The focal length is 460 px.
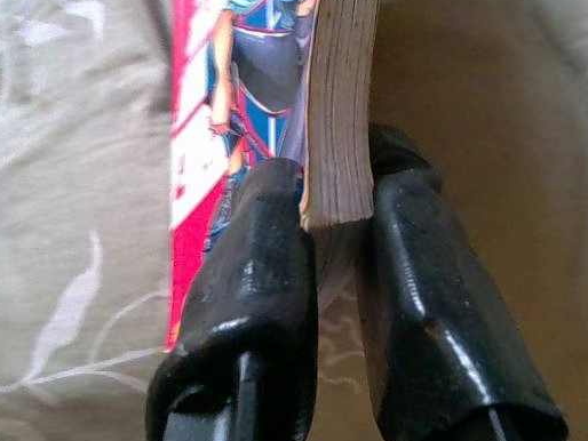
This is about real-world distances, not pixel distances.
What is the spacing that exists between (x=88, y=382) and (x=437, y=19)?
209mm

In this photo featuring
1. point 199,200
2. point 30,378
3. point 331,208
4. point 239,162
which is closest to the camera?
point 331,208

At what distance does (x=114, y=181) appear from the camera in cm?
22.3

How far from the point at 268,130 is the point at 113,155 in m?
0.123

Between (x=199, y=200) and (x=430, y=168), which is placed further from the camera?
(x=199, y=200)

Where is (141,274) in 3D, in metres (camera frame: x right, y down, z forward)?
(-0.067, 0.024, 0.204)

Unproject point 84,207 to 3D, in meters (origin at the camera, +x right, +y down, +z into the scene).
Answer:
(-0.103, -0.007, 0.229)

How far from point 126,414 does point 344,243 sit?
175 millimetres

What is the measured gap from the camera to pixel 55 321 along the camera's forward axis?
0.222 metres

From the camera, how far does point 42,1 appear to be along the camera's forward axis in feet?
0.920

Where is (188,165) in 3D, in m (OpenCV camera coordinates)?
(-0.046, -0.024, 0.202)

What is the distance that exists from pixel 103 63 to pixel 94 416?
175 mm

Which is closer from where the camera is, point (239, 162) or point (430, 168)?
point (430, 168)

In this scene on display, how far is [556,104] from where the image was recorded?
140 millimetres

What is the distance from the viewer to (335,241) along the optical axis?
0.236ft

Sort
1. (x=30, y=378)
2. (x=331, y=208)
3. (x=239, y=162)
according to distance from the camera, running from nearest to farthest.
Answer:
(x=331, y=208)
(x=239, y=162)
(x=30, y=378)

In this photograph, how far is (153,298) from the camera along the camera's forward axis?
0.654ft

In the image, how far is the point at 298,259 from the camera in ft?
0.203

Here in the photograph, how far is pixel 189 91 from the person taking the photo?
21.0cm

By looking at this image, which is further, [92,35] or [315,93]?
[92,35]

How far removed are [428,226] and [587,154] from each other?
4.04 inches

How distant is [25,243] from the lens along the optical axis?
0.242 meters

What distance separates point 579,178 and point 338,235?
0.105 meters
